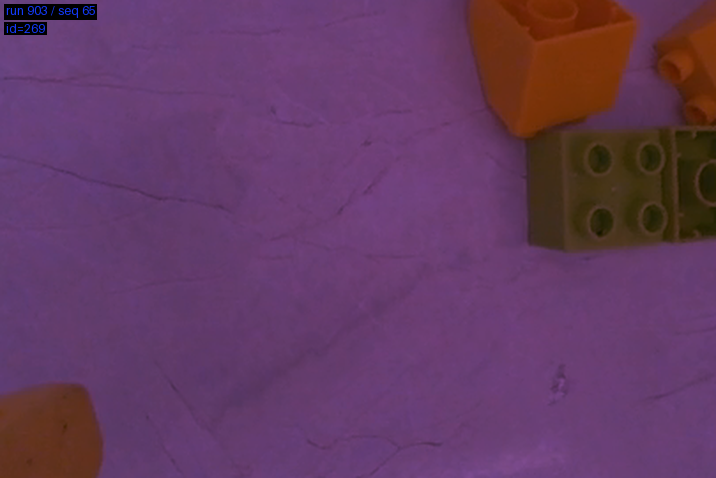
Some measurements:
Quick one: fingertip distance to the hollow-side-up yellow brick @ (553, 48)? 0.098 metres
